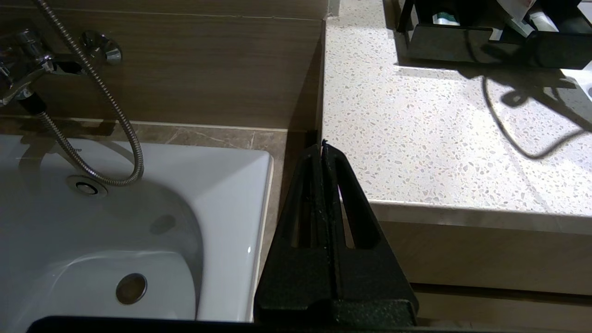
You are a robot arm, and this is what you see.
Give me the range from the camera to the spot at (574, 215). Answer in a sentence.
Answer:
Judging by eye, the spot at (574, 215) is 236 mm from the camera.
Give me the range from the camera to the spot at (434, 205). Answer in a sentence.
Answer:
Judging by eye, the spot at (434, 205) is 245 mm from the camera.
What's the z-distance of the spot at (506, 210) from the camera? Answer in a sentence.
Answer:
The distance from the camera to the spot at (506, 210) comes out to 239 mm.
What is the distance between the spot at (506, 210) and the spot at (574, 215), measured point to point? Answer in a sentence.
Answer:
Measured in 3D, the distance from the spot at (506, 210) to the spot at (574, 215) is 52 mm.
